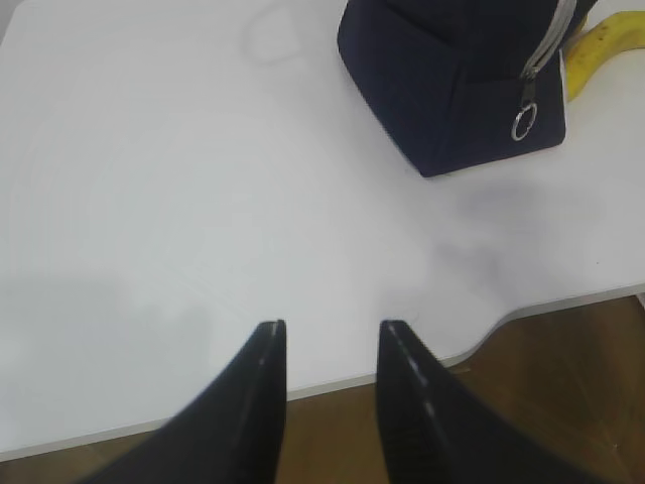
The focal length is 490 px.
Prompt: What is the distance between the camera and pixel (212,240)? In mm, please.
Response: Estimated at 431 mm.

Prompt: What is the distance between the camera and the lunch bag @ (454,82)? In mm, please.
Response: Estimated at 372 mm.

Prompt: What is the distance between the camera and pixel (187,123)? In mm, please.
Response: Estimated at 524 mm.

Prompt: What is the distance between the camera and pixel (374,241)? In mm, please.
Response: Estimated at 419 mm.

